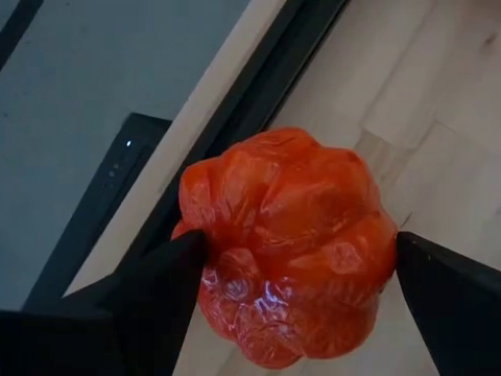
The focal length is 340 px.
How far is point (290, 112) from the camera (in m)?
0.14
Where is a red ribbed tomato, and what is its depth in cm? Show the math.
Location: (279, 198)
Endpoints: (245, 142), (335, 356)
Apparent size = sqrt((335 - 245)^2 + (356 - 142)^2) = 232 px
Actual size: about 6.8 cm
Depth = focal length * actual size / apparent size = 340 * 6.8 / 232 = 10.0 cm
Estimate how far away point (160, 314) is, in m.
0.07
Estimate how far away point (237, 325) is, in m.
0.10
